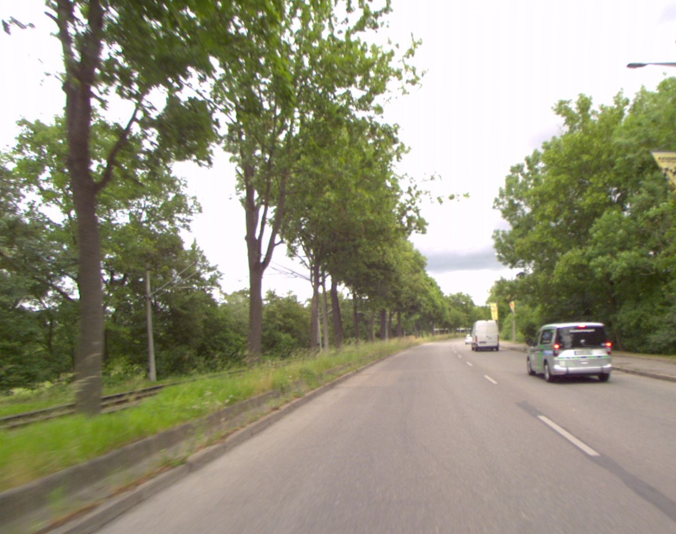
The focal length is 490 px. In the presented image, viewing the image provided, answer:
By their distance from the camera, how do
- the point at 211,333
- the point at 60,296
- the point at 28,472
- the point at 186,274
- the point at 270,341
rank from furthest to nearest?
1. the point at 270,341
2. the point at 211,333
3. the point at 186,274
4. the point at 60,296
5. the point at 28,472

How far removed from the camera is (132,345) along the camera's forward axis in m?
38.5

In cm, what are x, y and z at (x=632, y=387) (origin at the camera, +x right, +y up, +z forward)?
(784, -312, 1162)

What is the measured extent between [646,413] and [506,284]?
35.2 m

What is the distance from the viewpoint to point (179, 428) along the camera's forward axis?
7.10 meters

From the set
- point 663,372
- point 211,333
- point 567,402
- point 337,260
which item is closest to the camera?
point 567,402

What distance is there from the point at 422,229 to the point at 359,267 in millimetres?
9282

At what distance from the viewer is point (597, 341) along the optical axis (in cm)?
1184

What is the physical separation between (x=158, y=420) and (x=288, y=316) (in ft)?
191

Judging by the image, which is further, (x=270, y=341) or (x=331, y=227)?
(x=270, y=341)

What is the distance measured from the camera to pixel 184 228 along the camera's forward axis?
35588 mm

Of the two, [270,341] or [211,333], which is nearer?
[211,333]

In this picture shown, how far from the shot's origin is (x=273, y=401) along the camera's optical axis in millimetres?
10793

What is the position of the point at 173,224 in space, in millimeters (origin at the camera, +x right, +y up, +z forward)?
(-11702, 2799, 39262)

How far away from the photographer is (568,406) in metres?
9.28

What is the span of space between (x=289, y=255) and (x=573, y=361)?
18189 mm

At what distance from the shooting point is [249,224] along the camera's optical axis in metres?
16.5

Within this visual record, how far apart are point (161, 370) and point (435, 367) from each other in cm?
2039

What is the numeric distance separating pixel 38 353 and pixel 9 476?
2619 centimetres

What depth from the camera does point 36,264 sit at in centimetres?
2949

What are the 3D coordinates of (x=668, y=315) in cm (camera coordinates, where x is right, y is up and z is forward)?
(1362, -189, 1818)

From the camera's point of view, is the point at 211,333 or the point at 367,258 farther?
the point at 211,333

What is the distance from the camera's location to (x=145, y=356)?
33.0 m
